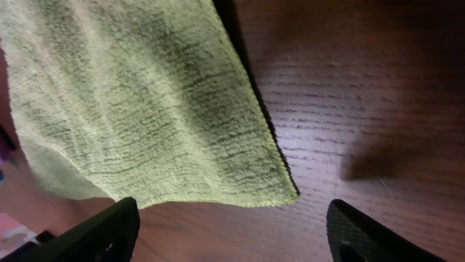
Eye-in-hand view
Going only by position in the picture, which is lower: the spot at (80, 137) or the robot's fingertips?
the robot's fingertips
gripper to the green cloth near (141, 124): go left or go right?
left
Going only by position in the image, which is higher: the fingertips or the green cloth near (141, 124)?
the green cloth near (141, 124)
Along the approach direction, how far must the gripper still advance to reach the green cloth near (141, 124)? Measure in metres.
0.052 metres
